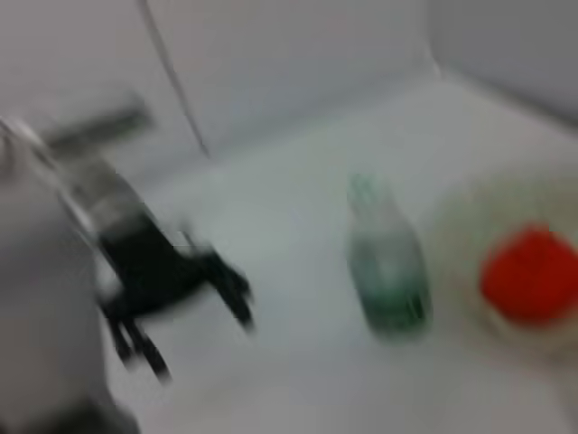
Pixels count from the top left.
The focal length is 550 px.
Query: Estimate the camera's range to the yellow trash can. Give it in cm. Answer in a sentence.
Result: I can't find the yellow trash can in this picture.
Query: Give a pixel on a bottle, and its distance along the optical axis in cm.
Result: column 386, row 263, 41.5 cm
